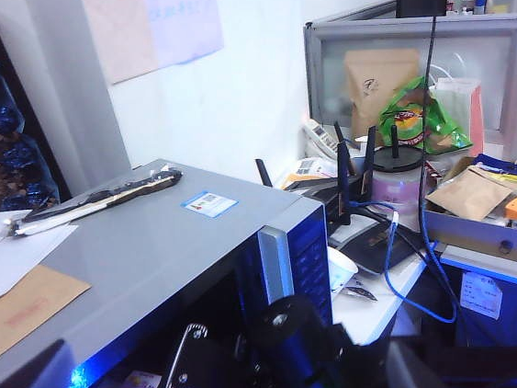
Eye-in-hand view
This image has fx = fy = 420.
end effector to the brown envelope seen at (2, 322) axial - 7.6 inches
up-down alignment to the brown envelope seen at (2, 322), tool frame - Down 8.3 inches
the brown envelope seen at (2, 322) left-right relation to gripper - Left
